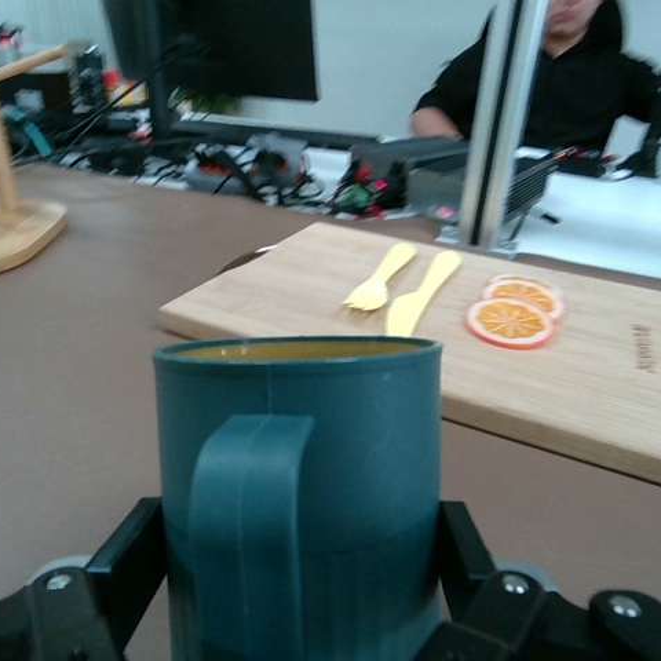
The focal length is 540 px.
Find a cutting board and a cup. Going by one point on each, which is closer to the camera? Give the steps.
Cutting board: pixel (599, 398), depth ≈ 29.7 cm
Cup: pixel (299, 441), depth ≈ 10.1 cm
Compare the depths: 10.1 < 29.7
Answer: cup
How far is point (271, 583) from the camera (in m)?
0.094
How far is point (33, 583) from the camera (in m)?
0.109
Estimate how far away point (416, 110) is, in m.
1.606
